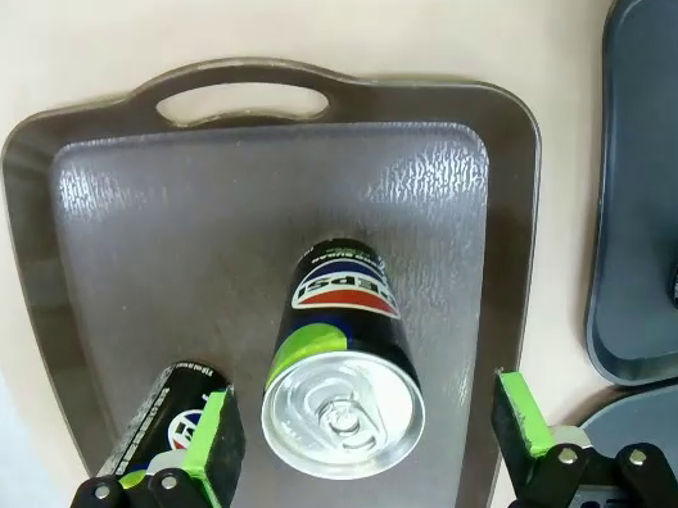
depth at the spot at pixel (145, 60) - 217 mm
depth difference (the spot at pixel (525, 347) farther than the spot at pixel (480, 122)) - 48 mm
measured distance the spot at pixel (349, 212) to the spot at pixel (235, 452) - 144 mm
